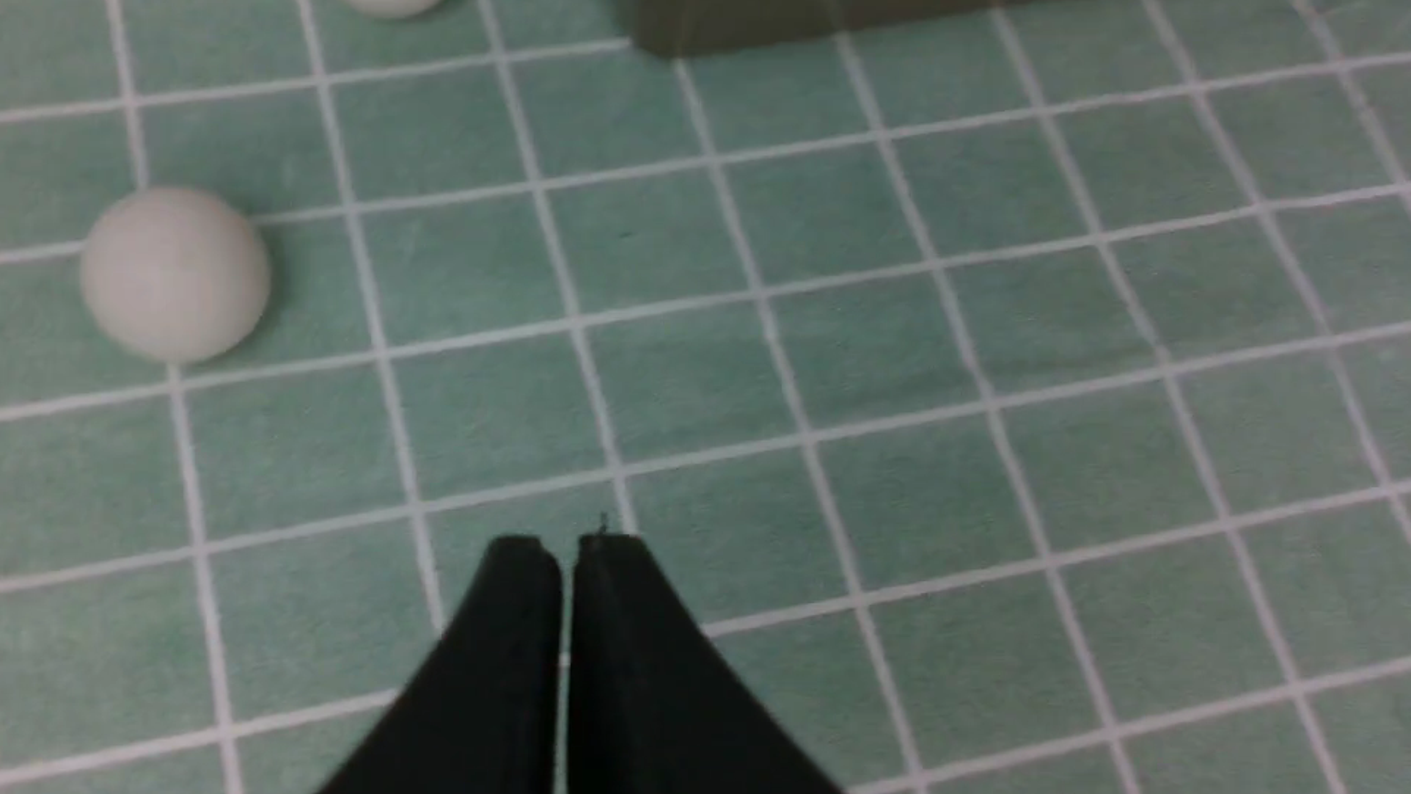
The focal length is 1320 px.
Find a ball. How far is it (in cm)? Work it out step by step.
Position in the image: (173, 260)
Edges: (81, 275), (269, 275)
Size in pixels = 269 - 81 = 188 px
Actual size ~ 4.1 cm
Depth = focal length * actual size / size in pixels = 1320 * 4.1 / 188 = 28.8 cm
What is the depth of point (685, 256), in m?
0.346
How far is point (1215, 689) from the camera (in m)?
0.315
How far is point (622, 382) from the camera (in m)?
0.327
